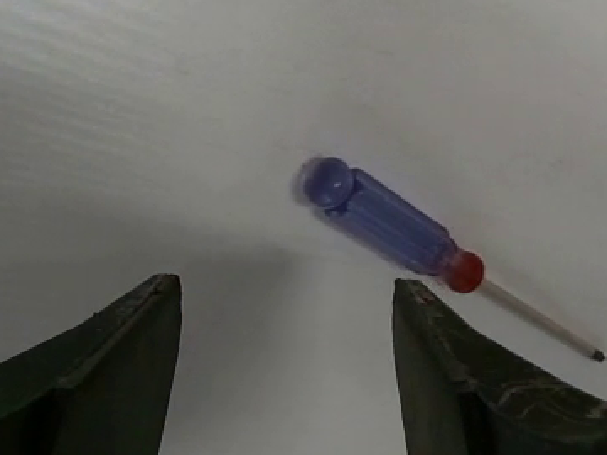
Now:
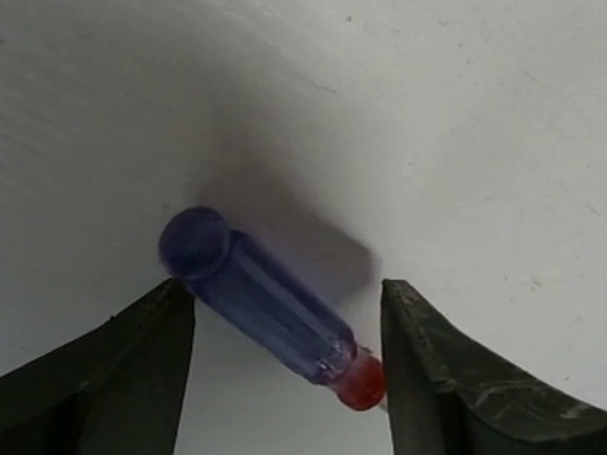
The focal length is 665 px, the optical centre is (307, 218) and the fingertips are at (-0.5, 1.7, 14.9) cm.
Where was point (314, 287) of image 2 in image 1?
[414, 202]
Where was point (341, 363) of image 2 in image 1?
[448, 255]
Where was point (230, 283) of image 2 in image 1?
[355, 204]
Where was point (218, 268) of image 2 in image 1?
[353, 190]
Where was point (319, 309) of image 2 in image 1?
[425, 217]
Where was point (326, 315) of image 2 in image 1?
[431, 221]
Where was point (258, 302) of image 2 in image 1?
[377, 214]
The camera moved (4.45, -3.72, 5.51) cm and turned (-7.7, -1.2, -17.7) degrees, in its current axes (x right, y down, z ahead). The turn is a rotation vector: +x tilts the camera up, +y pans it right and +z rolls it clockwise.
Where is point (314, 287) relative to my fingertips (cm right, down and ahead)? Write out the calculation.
Match in image 1: (414, 202)
Lens distortion: small
With the camera's turn undone = (414, 202) rotated by (7.7, 1.2, 17.7) degrees = (443, 149)
Shift in y = 149 - 287 = -138 px
Pixels from centre = 149 - 218 = -69 px
Depth = (focal length * move down - pixels from centre * move ahead) / shift = (665 * (-3.72) - (-69) * 5.51) / (-138) = (-2473.8 - (-380.19)) / (-138) = -2093.61 / (-138) = 15.2 cm
Right of the camera = (x - centre x) * depth / focal length = (314 - 307) * 15.2 / 665 = 0.2 cm
Down from the camera = (y - centre y) * depth / focal length = (287 - 218) * 15.2 / 665 = 1.6 cm
From the fingertips = (right, down, depth) - fingertips = (0.2, 1.6, 15.2) - (-0.5, 1.7, 14.9) = (0.7, -0.1, 0.3) cm
If I closed now, would that point be between the fingertips? yes
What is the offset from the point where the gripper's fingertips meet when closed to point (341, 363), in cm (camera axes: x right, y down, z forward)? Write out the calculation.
Match in image 1: (448, 255)
Lens distortion: small
With the camera's turn undone = (448, 255) rotated by (7.7, 1.2, 17.7) degrees = (458, 210)
Shift in y = 210 - 363 = -153 px
Pixels from centre = 210 - 218 = -8 px
Depth = (focal length * move down - pixels from centre * move ahead) / shift = (665 * (-3.72) - (-8) * 5.51) / (-153) = (-2473.8 - (-44.08)) / (-153) = -2429.72 / (-153) = 15.9 cm
Right of the camera = (x - centre x) * depth / focal length = (341 - 307) * 15.9 / 665 = 0.8 cm
Down from the camera = (y - centre y) * depth / focal length = (363 - 218) * 15.9 / 665 = 3.5 cm
From the fingertips = (right, down, depth) - fingertips = (0.8, 3.5, 15.9) - (-0.5, 1.7, 14.9) = (1.3, 1.8, 1.0) cm
If I closed now, would that point be between the fingertips? no
